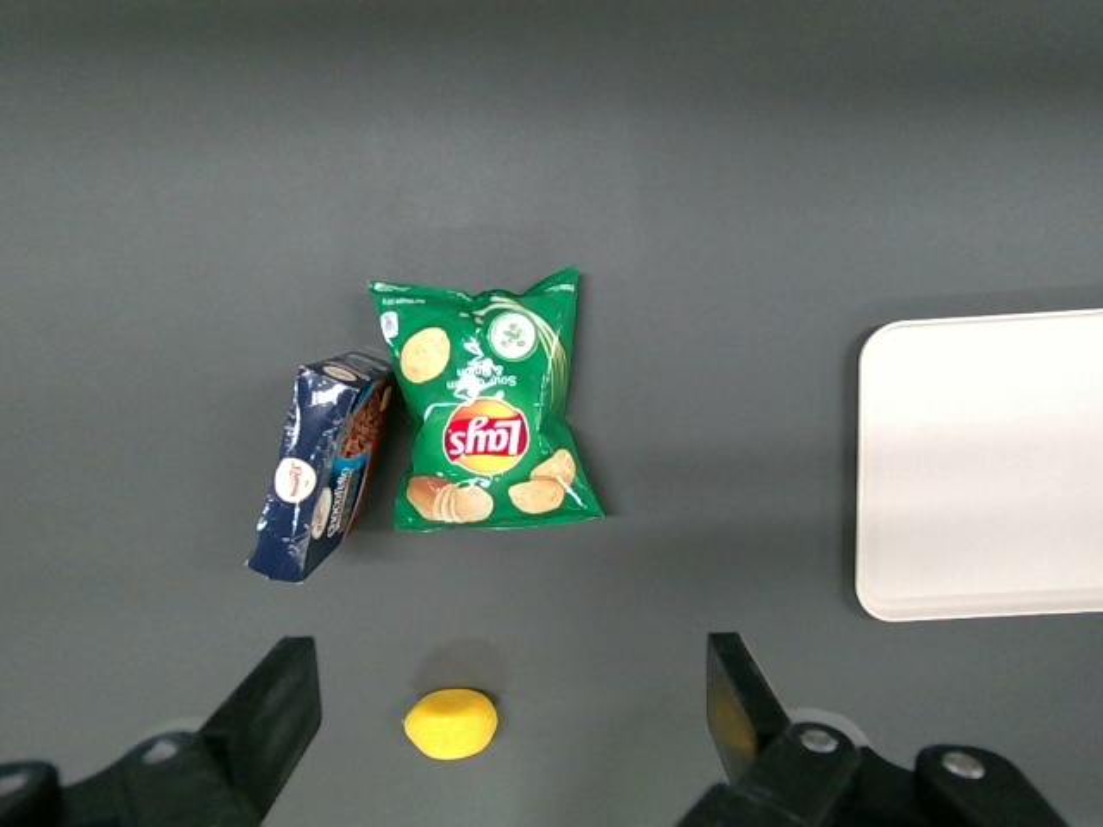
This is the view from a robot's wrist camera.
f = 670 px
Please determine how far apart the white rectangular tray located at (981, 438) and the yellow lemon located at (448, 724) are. ~503 mm
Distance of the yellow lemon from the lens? It's roughly 559 mm from the lens.
